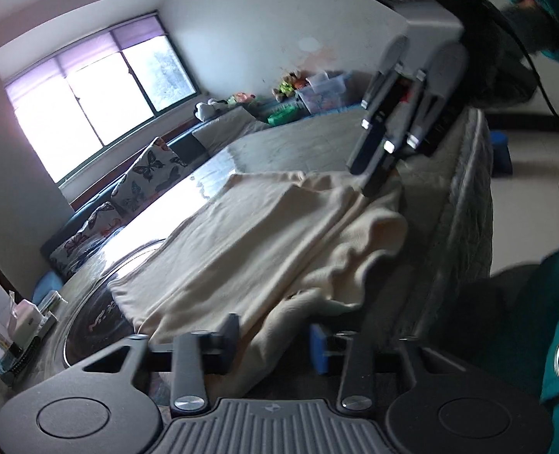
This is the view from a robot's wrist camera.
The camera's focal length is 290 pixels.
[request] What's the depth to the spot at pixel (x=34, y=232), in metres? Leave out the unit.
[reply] 1.5
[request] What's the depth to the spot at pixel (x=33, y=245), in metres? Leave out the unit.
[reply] 1.5
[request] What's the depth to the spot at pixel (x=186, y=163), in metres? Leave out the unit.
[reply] 2.3
